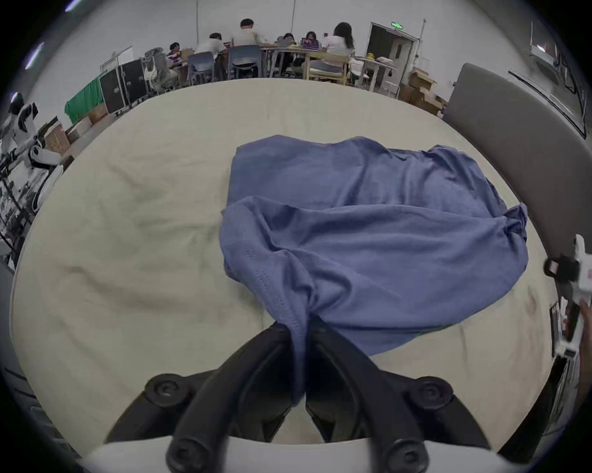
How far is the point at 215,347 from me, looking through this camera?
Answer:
0.125 metres
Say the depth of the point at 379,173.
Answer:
0.264 metres
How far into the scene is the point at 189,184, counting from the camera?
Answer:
0.224 metres
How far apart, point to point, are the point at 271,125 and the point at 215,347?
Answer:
0.391 metres
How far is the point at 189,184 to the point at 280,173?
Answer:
0.130 metres
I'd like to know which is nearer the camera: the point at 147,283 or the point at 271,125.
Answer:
The point at 147,283
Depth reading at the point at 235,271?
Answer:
0.148 metres
